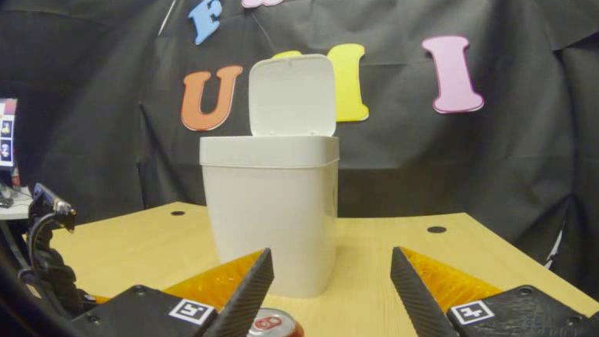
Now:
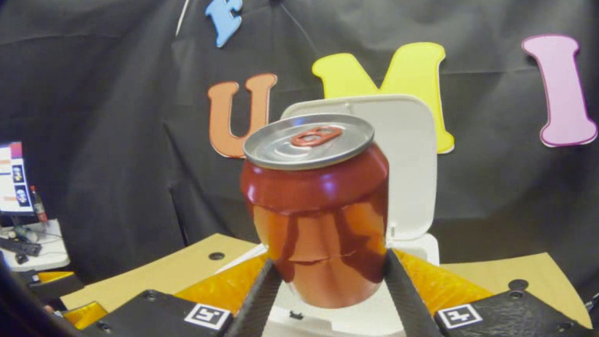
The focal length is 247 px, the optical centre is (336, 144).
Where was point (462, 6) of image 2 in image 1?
[383, 19]
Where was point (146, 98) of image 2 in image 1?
[129, 81]
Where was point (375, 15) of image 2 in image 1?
[319, 26]
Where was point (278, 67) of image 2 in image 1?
[244, 60]
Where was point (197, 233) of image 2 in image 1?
[157, 200]
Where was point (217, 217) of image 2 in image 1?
[178, 184]
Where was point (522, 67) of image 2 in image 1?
[421, 59]
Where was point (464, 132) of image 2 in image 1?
[375, 105]
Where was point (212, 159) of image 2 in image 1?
[180, 134]
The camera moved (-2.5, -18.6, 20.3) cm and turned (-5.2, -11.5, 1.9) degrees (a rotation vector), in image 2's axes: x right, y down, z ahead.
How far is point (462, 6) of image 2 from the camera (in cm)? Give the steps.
Same point in image 1: (383, 19)
Lens distortion: too large to triangulate
Depth by eye ≈ 48.9 cm
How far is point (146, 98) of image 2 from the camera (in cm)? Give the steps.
Same point in image 1: (129, 81)
Lens distortion: too large to triangulate
Depth by eye ≈ 84.6 cm
